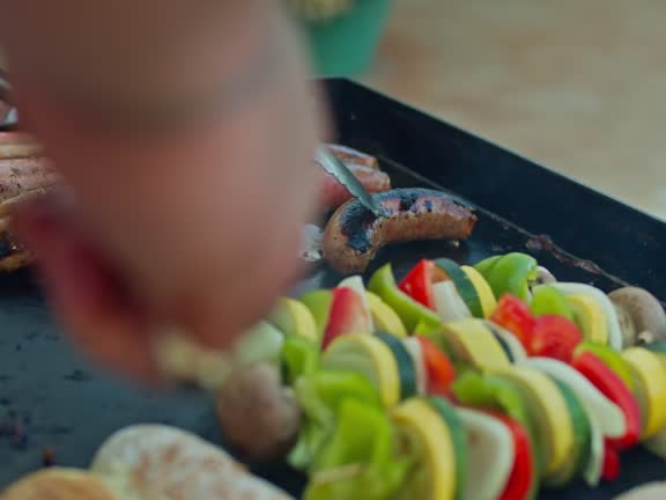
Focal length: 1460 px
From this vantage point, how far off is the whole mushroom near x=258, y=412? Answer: 668mm
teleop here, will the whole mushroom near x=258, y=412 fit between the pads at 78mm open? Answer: Yes
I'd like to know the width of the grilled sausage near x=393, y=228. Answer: 32mm
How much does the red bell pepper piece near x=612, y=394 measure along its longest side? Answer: 51mm
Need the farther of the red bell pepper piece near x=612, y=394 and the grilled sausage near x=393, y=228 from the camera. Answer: The grilled sausage
